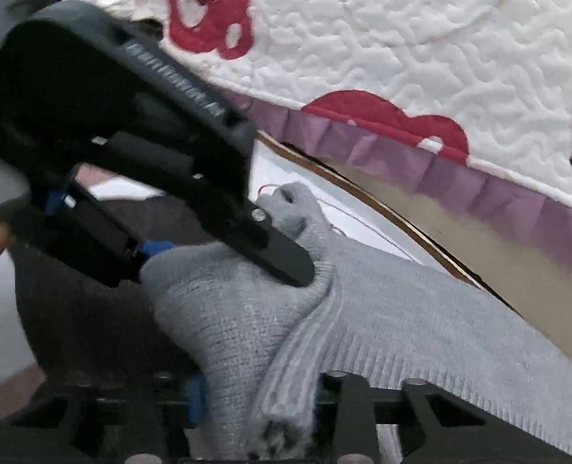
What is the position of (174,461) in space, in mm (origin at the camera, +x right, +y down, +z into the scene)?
(-20, 41, 54)

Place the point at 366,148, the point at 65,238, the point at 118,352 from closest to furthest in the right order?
the point at 65,238, the point at 118,352, the point at 366,148

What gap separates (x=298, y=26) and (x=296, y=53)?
0.034 m

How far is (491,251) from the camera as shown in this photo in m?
0.316

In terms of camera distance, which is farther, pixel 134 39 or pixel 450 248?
pixel 450 248

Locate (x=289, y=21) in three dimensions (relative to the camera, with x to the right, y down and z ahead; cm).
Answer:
(1.0, -24.9, 37.7)

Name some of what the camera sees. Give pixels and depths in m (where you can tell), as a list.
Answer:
- sweater (422, 330)
- bedspread (422, 32): 0.293 m

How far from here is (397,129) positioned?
0.343 metres

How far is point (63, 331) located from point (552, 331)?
420 millimetres

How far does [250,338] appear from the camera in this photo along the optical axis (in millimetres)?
107

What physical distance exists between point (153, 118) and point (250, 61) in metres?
0.388

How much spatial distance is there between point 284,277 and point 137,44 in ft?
0.288

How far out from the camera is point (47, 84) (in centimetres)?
8.0

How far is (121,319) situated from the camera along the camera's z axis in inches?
7.46

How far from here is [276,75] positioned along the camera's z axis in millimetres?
415

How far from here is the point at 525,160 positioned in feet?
0.883

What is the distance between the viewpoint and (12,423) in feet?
0.178

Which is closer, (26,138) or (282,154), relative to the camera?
(26,138)
